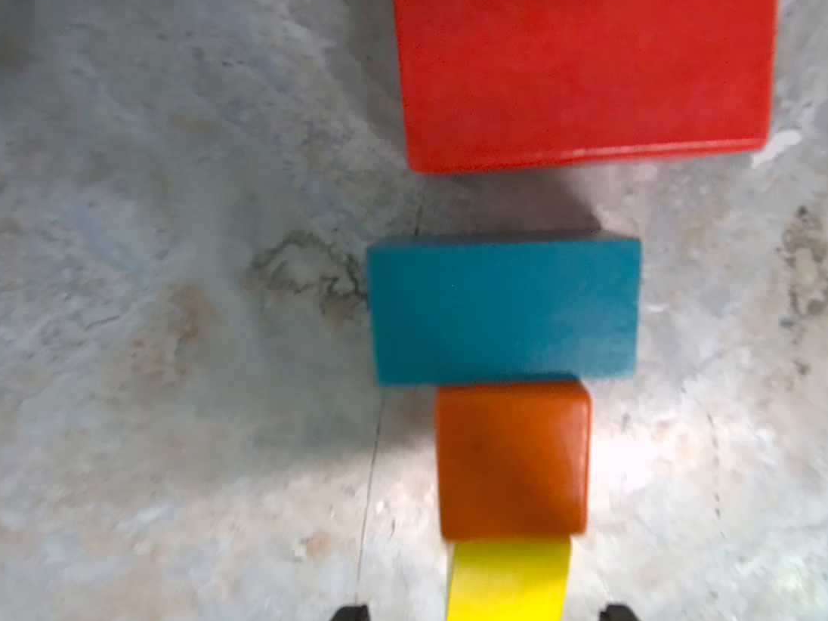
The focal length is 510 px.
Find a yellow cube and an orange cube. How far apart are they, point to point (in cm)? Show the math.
Yellow cube: at (508, 591), depth ≈ 10.7 cm
Orange cube: at (512, 458), depth ≈ 9.7 cm
Offset in the image plane ≈ 2.8 cm
Depth offset = 10.7 - 9.7 = 1.0 cm
Distance = sqrt(offset in the image plane^2 + depth offset^2) = sqrt(2.8^2 + 1.0^2) = 3.0 cm
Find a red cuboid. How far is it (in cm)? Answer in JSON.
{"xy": [584, 47], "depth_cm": 7.8}
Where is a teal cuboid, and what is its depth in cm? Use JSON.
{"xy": [505, 307], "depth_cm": 9.4}
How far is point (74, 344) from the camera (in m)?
0.12
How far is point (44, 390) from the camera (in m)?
0.12
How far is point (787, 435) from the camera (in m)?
0.13
